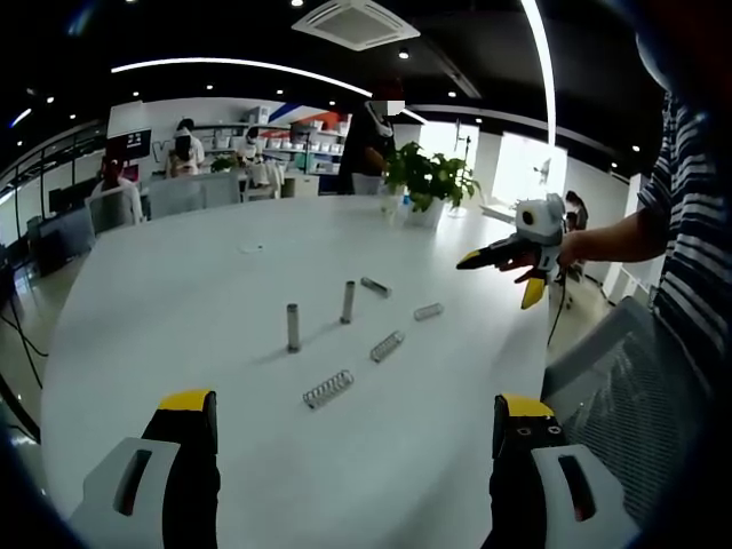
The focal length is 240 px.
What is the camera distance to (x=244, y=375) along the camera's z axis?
21.1 centimetres

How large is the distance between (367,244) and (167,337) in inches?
19.46

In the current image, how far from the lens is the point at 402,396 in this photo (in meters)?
0.22

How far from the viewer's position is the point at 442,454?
0.16 meters

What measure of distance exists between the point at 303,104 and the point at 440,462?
5.94m

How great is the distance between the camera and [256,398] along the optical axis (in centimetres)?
19.0

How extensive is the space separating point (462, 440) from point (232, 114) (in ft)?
18.53

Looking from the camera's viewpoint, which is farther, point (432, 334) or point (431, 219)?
point (431, 219)

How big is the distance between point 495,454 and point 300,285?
0.36 m

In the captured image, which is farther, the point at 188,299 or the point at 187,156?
the point at 187,156

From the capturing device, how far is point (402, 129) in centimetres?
540.1

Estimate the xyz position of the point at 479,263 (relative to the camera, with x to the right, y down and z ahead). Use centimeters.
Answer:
(19.5, -3.4, 36.6)

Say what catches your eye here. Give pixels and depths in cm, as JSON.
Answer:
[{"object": "pins", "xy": [294, 327], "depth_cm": 24.3}]

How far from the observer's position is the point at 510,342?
308 millimetres

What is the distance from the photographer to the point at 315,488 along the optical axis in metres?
0.13

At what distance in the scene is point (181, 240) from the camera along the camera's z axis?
50.9 centimetres

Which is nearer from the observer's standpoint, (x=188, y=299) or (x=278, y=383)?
(x=278, y=383)

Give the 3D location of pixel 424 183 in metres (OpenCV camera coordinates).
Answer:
(0.239, -0.380, 0.838)
